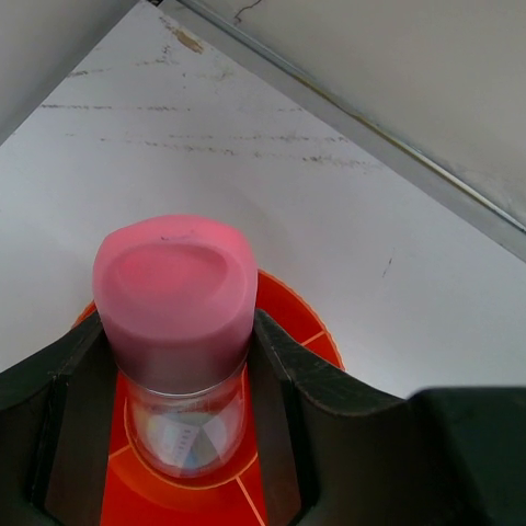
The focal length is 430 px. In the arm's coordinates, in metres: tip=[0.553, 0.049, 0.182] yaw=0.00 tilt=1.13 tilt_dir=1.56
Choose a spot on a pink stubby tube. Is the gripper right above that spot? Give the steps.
Pink stubby tube: at (173, 276)
Going straight down, the gripper lands at: (185, 315)
Offset right in the image ≈ -0.002 m
Offset up in the image ≈ 0.005 m
Image right, in the arm's axes = (cos(yaw), sin(yaw)) = (cos(0.00), sin(0.00)) = (1.000, 0.000)
Image up, in the arm's axes = (-sin(yaw), cos(yaw)) = (0.000, 1.000)
Move = offset right * image right + offset up * image up = -0.002 * (1.000, 0.000) + 0.005 * (0.000, 1.000) = (-0.002, 0.005) m
New position = tip + move = (0.553, 0.049) + (-0.002, 0.005) = (0.551, 0.054) m
Length of the move = sqrt((-0.002)^2 + 0.005^2) = 0.005 m
Lined up (within 0.02 m)? 0.005 < 0.02, so yes
